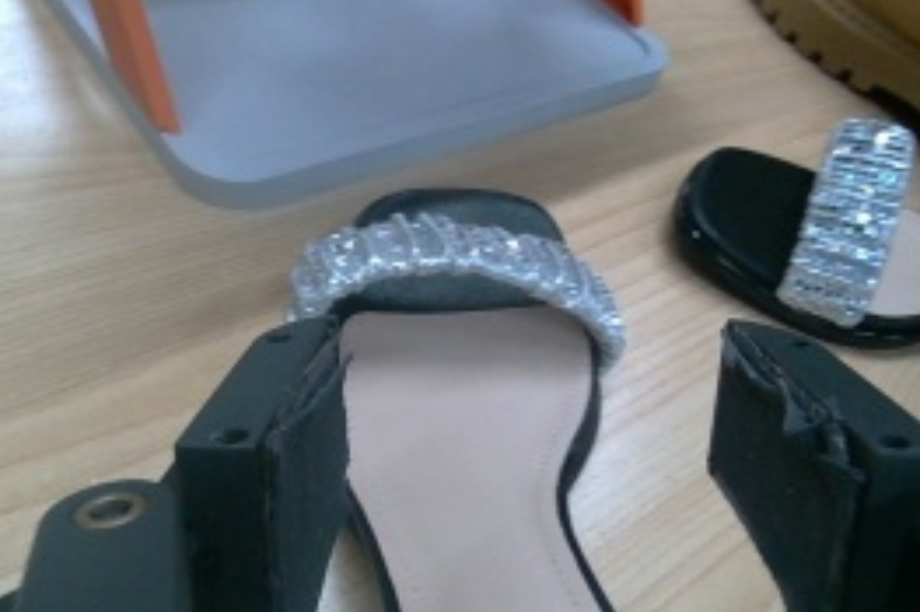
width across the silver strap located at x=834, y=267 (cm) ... 2.9
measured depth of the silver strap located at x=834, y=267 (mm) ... 268
